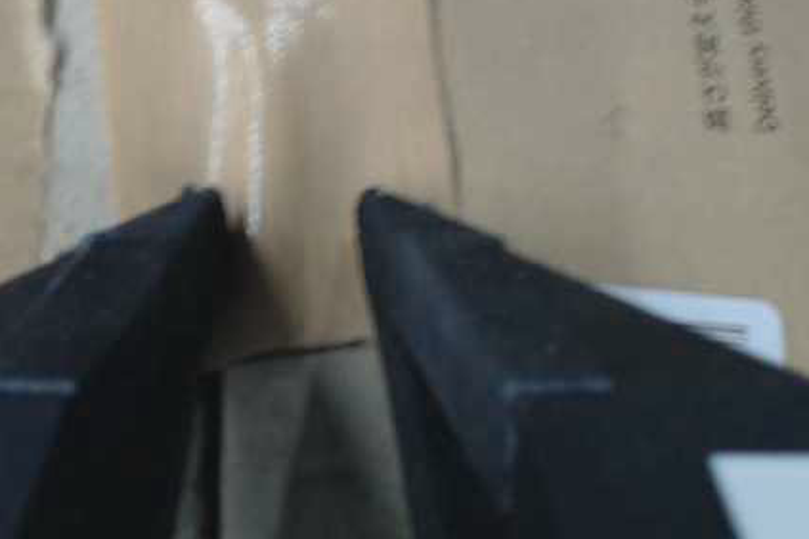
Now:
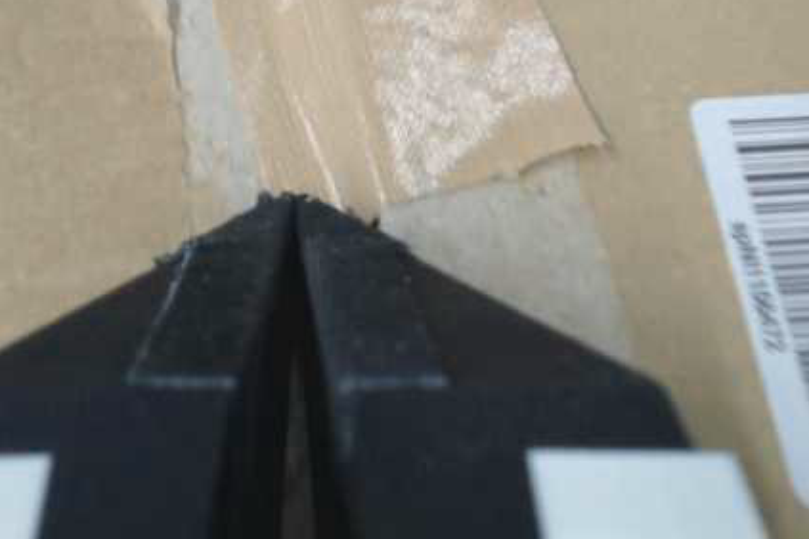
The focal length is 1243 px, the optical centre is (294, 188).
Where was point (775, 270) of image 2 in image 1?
hidden
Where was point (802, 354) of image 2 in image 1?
out of view
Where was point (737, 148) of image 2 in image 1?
hidden
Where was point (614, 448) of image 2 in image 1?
on the gripper
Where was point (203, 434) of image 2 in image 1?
on the gripper
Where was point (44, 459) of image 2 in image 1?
on the gripper
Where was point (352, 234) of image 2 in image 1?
on the gripper
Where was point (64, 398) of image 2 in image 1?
on the gripper
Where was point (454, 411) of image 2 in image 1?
on the gripper
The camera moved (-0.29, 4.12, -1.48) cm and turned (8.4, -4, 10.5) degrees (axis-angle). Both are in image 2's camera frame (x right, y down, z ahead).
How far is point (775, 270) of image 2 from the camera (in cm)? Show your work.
In image 1: hidden, so can't triangulate
Estimated depth ≈ 16.8 cm
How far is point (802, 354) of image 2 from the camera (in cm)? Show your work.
In image 1: out of view, so can't triangulate
Estimated depth ≈ 16.2 cm
